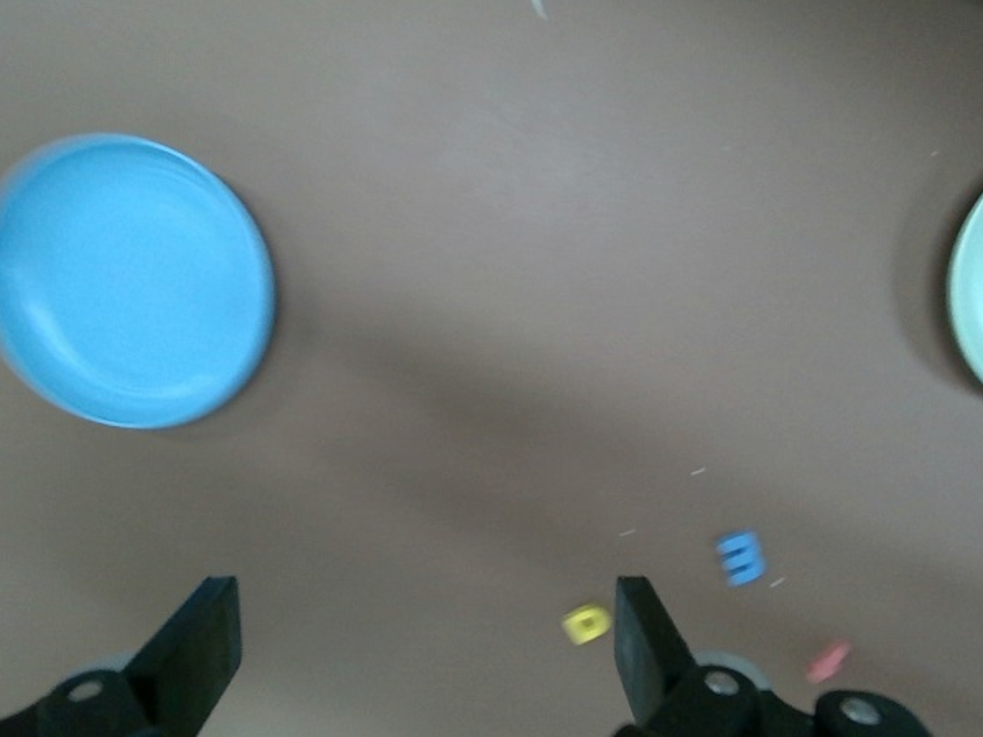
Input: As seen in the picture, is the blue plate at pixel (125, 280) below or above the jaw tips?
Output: Above
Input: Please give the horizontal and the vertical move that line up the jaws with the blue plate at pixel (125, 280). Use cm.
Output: Left: 23.3 centimetres and up: 8.6 centimetres
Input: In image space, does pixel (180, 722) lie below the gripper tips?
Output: Yes
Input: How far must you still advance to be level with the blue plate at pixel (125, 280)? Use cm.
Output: Around 29.1 centimetres
